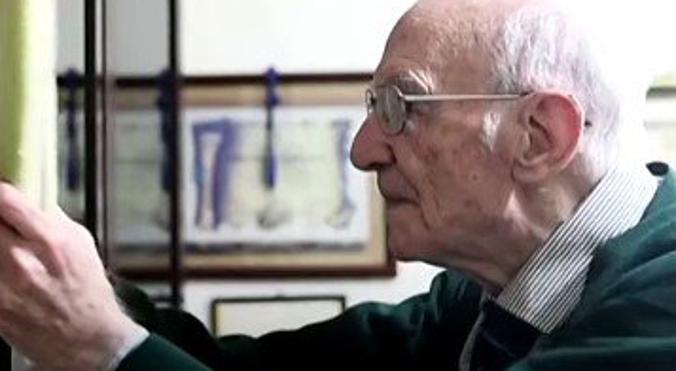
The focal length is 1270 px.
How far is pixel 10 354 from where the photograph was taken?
148 centimetres

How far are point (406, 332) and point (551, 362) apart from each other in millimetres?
447

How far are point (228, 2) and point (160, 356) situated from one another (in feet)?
4.14

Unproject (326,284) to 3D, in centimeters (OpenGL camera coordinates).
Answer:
(-2, -17, -214)

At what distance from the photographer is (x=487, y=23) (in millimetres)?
1226

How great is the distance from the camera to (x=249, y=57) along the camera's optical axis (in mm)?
2167

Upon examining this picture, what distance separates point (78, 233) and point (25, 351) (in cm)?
11

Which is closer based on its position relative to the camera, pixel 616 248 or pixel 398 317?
pixel 616 248

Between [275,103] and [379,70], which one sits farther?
[275,103]

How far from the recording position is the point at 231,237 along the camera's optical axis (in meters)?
2.15

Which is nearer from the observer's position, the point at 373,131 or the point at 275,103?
the point at 373,131

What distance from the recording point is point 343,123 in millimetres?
2157

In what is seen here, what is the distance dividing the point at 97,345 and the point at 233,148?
1.18 m

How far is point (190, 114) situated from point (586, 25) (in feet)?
3.36

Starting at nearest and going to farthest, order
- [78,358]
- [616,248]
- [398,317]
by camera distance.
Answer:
[78,358] → [616,248] → [398,317]

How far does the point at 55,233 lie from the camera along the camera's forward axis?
915 mm

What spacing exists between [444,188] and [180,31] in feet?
3.40

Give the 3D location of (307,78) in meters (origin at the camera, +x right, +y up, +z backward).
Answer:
(-0.05, 0.18, -2.16)

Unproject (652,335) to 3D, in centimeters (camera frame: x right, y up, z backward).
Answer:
(26, -12, -105)

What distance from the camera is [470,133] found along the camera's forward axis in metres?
1.22

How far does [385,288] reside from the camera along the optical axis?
2.15 metres

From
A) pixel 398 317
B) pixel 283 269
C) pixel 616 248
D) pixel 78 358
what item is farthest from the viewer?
pixel 283 269

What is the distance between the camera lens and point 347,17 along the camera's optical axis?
2.18 metres
